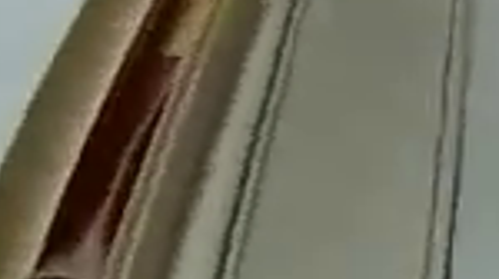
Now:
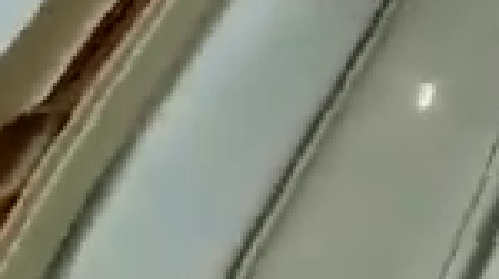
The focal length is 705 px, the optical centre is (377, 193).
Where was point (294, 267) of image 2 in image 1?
out of view
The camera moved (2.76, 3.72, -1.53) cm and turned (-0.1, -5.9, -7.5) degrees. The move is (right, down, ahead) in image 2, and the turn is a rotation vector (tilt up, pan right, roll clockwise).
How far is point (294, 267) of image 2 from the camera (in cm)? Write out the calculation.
Match in image 1: out of view, so can't triangulate
Depth by eye ≈ 16.2 cm
